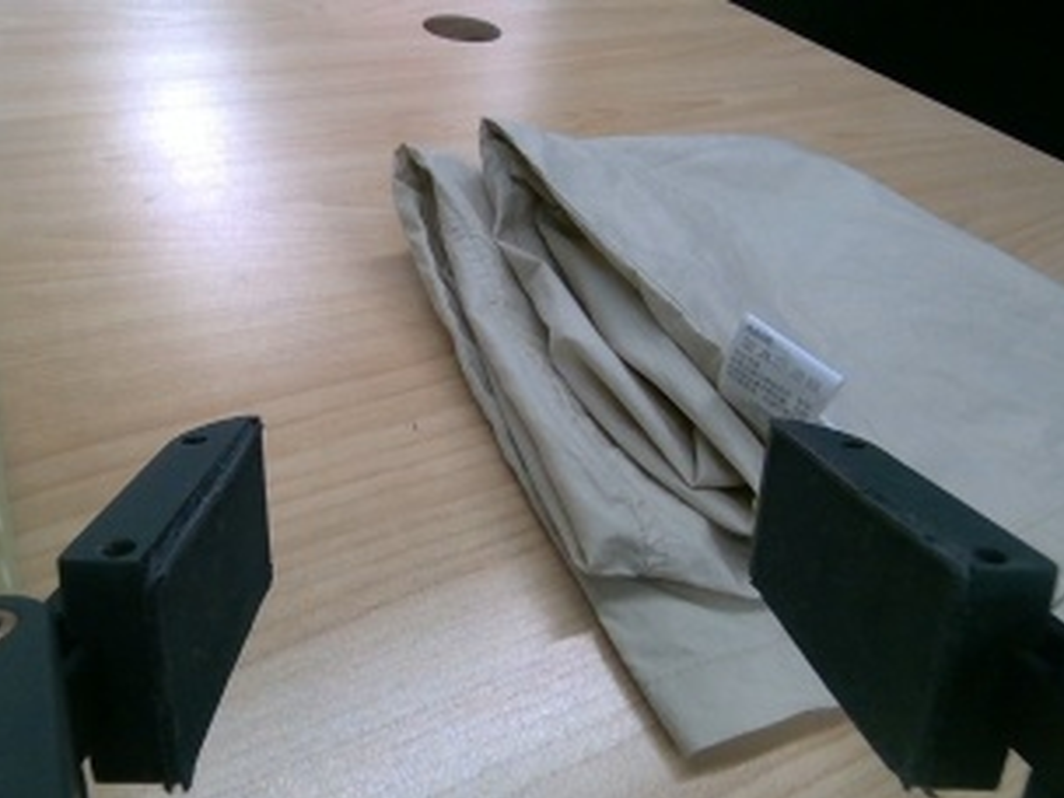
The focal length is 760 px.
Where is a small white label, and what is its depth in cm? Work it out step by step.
Location: (778, 383)
Edges: (729, 354), (817, 412)
Apparent span = √((817 − 729)² + (412 − 354)²) = 105 px
Real span ≈ 2.3 cm
Distance = focal length × real span / apparent span = 760 × 2.3 / 105 = 16.6 cm
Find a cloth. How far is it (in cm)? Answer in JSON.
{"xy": [603, 246], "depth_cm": 21.7}
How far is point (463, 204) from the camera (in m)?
0.24
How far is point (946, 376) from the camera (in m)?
0.23
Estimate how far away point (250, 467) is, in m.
0.10
